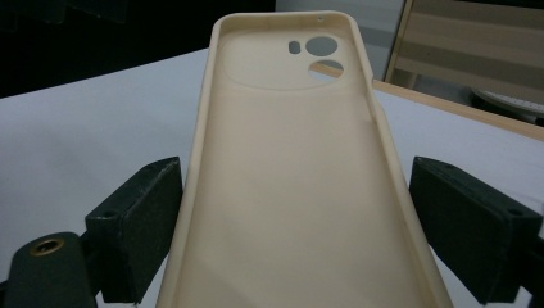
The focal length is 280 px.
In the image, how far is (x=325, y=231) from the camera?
0.09m

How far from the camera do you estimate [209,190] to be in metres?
0.10

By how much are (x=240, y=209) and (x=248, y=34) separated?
0.373 ft

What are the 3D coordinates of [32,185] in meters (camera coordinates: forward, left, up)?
(0.240, 0.207, -0.028)

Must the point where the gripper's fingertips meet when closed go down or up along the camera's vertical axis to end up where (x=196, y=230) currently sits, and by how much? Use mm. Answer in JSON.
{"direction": "down", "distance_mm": 19}

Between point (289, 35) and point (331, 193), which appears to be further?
point (289, 35)

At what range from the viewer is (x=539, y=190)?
25.3cm

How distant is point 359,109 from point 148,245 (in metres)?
0.10

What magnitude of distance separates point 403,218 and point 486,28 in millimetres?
1405

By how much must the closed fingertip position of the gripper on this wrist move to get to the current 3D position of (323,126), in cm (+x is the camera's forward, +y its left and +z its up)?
(1.1, -1.4, 1.9)

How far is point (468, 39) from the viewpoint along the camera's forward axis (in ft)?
3.79

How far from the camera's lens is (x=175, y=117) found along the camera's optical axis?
344 millimetres

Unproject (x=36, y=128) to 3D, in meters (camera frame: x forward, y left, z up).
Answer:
(0.312, 0.265, 0.028)

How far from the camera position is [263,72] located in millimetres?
149

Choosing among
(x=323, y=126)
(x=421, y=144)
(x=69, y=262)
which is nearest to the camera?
(x=69, y=262)

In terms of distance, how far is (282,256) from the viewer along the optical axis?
0.09 metres

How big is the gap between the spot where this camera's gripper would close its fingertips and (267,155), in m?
0.01

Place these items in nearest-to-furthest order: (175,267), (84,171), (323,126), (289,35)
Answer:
(175,267) → (323,126) → (289,35) → (84,171)

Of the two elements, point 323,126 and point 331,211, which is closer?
point 331,211

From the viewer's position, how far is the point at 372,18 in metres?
1.35

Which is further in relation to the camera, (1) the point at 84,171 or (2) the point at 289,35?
(1) the point at 84,171

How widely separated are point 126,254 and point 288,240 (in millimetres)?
48

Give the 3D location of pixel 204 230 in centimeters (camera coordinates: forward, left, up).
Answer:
(9.1, 2.2, -2.5)

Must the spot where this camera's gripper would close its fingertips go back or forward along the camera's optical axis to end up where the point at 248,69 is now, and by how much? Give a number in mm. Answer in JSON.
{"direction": "forward", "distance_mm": 38}

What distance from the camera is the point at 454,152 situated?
0.30 metres

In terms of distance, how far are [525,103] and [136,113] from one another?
1.99 meters

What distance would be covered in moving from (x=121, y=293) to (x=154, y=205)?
21 millimetres
